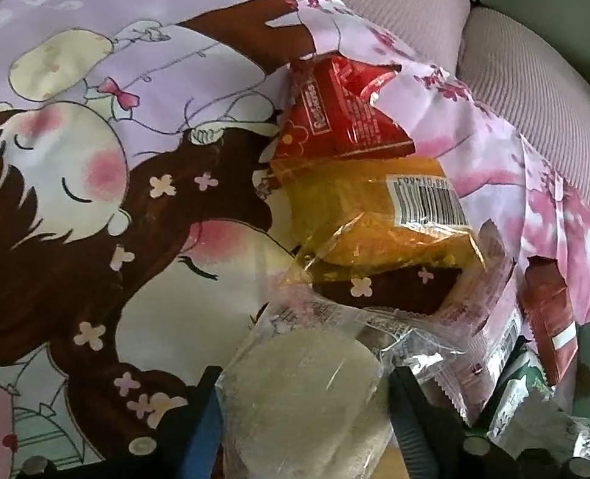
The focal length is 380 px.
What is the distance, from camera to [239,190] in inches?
7.02

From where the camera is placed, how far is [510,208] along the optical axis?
0.823 ft

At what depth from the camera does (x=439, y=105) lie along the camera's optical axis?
0.901 ft

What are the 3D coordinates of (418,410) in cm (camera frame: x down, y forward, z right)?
(4.3, 8.5, 3.2)

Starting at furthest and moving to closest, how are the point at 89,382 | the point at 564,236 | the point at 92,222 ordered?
the point at 564,236, the point at 92,222, the point at 89,382

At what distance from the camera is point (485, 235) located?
0.203 metres

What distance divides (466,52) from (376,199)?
454mm

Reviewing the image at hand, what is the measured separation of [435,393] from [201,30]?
25.4cm

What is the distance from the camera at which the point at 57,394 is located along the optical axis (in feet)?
0.372

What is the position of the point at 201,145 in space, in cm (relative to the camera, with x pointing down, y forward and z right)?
(-4.7, 17.9, -4.7)

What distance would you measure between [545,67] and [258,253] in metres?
0.627

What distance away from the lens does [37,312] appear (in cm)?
12.3

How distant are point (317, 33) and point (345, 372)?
24.4 cm

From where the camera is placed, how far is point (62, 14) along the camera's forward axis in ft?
0.614

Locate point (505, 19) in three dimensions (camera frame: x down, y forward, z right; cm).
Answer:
(-49.1, 60.8, 44.1)

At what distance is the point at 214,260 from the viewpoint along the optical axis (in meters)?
0.160

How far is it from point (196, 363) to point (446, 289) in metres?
0.140

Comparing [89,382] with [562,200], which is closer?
[89,382]

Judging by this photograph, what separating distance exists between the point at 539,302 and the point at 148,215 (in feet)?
0.659

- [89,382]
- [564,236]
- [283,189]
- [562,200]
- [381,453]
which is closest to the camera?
[381,453]

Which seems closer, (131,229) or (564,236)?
(131,229)

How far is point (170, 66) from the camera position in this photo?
19.0 centimetres

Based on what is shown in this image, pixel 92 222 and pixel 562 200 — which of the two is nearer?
pixel 92 222
